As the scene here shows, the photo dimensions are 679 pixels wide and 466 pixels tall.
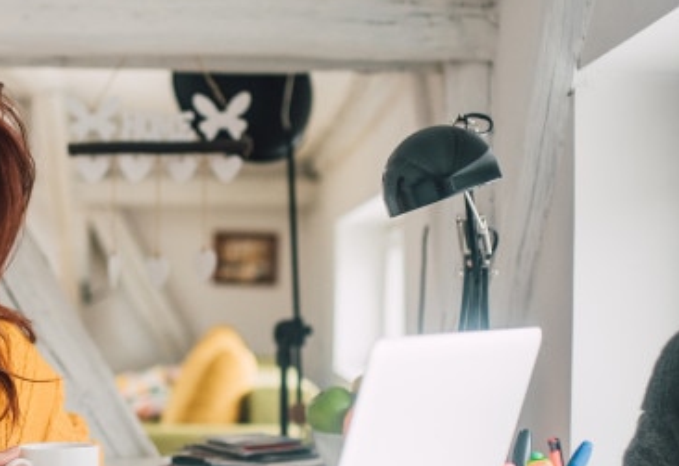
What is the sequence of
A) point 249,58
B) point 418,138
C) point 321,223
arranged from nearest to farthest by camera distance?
1. point 418,138
2. point 249,58
3. point 321,223

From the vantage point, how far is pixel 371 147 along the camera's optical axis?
14.7 ft

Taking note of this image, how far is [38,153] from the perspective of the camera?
5989 millimetres

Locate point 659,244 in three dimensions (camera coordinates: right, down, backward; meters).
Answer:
(0.46, 0.02, -1.61)

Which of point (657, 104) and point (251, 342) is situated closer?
point (657, 104)

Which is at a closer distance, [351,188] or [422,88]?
[422,88]

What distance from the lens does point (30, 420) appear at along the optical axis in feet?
4.61

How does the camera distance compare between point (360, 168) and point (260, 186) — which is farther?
point (260, 186)

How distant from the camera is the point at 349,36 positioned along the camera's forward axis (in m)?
2.19

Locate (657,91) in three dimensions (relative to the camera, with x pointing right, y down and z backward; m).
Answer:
(0.45, -0.20, -1.60)

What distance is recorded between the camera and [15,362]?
144cm

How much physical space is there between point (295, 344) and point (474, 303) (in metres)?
1.36

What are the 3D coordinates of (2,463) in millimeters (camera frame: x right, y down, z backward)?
(-342, 234, -1107)

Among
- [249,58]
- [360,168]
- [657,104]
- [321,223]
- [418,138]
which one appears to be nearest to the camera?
[418,138]

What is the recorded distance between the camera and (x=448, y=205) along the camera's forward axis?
2.24 meters

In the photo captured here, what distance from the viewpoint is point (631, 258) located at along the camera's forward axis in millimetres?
1616

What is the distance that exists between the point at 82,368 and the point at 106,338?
529 cm

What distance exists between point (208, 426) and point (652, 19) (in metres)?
3.12

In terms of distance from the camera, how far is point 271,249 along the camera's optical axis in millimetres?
7640

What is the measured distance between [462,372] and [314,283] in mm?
6515

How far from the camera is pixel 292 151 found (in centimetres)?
311

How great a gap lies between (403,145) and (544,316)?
560 mm

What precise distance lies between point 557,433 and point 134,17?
1139 mm
